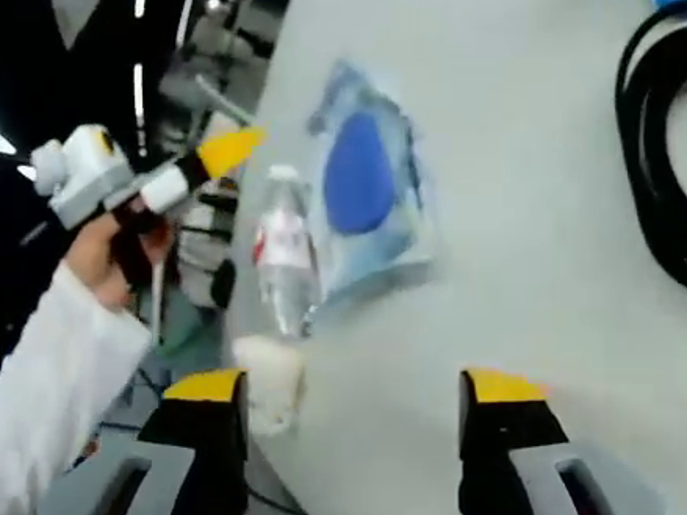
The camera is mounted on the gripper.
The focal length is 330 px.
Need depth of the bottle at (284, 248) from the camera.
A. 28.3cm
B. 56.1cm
A. 28.3cm
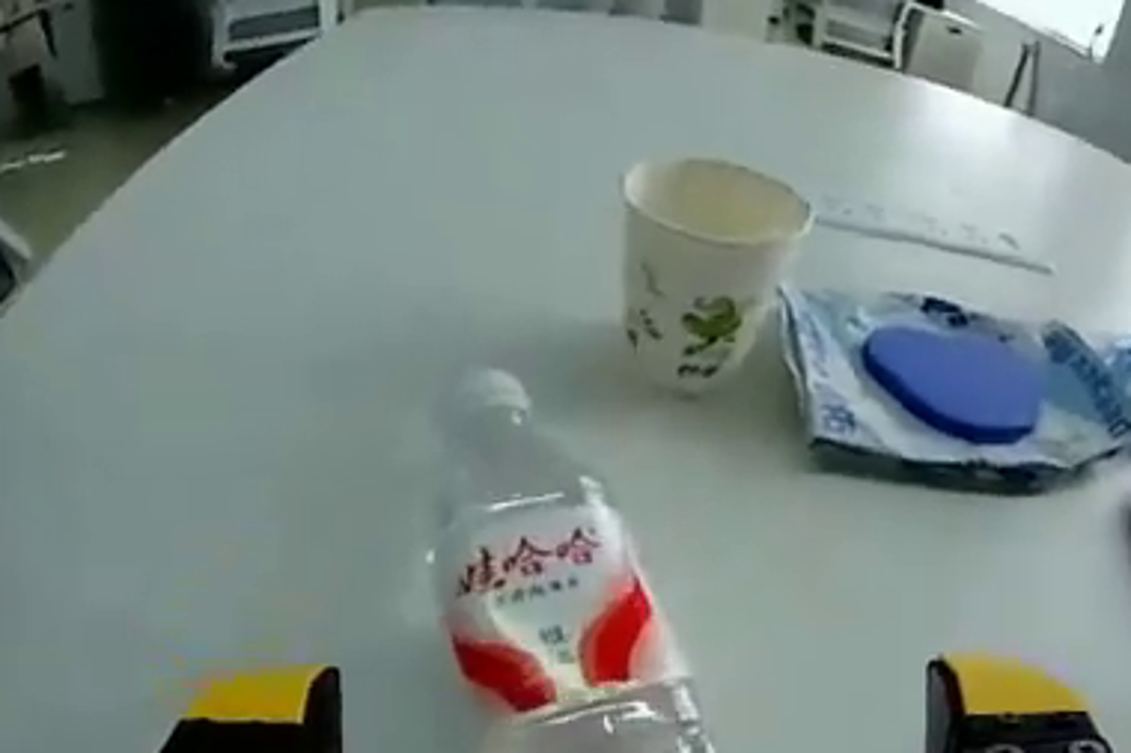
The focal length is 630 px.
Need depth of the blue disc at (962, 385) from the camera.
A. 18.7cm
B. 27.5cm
B. 27.5cm
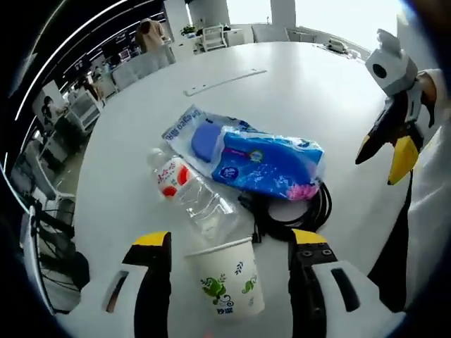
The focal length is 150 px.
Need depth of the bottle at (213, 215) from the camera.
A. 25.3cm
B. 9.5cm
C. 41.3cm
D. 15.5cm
D. 15.5cm
